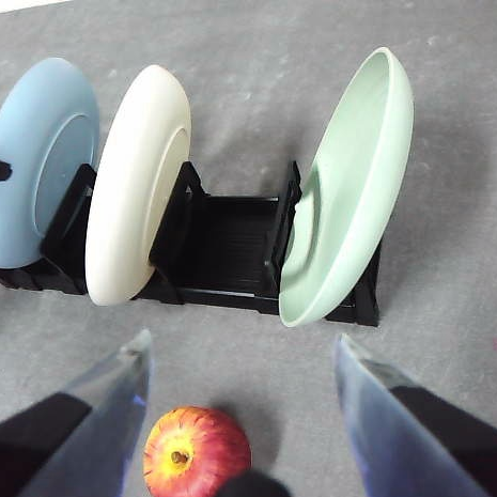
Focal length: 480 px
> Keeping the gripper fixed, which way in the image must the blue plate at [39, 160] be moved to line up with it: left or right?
right
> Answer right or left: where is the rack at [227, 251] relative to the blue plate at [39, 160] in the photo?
right
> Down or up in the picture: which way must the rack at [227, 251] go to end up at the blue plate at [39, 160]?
up
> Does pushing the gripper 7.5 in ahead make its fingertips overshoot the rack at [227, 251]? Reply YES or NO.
NO
